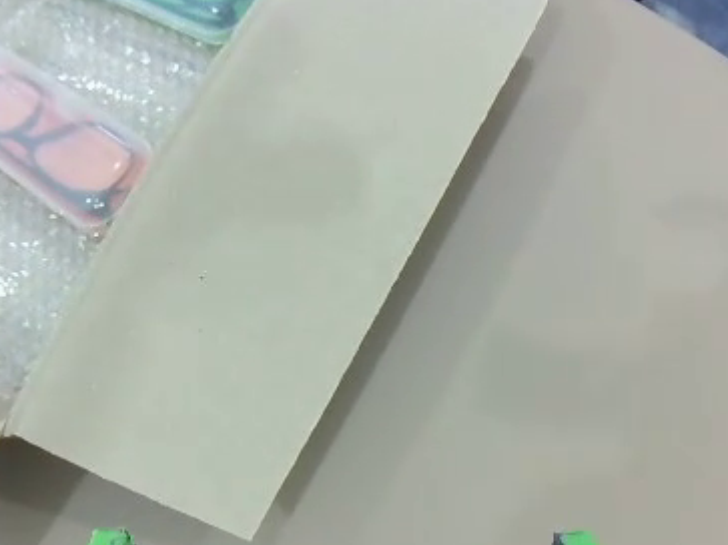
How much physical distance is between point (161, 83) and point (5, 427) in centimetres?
22.7

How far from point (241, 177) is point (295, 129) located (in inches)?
1.36

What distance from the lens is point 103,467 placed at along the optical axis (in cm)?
30.2

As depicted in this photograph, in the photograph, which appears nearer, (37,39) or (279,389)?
(279,389)

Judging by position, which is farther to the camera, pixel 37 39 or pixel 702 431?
pixel 37 39

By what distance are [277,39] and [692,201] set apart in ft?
0.843

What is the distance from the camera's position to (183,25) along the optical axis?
0.402m

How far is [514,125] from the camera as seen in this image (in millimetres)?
416

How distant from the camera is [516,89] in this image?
1.380 feet

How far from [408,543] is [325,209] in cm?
18.2

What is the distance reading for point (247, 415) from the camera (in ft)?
1.087

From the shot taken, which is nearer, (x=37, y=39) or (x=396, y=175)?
(x=396, y=175)

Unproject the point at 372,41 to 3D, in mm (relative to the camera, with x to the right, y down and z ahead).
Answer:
(4, -115, 347)

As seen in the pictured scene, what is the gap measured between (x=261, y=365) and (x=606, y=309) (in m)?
0.195

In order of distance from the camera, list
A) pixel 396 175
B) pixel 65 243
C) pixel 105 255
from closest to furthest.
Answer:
pixel 105 255, pixel 396 175, pixel 65 243

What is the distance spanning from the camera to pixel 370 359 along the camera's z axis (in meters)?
0.389

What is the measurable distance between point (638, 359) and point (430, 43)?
20.7cm

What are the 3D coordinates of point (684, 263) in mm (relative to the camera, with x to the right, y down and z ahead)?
(188, -9, 397)

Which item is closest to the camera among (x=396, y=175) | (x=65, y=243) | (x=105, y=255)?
(x=105, y=255)

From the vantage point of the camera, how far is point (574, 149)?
41.2 cm

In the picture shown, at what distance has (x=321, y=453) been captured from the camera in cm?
37.9

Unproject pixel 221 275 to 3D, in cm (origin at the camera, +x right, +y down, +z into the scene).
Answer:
(-6.4, 0.1, 32.3)

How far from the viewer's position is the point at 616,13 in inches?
17.00
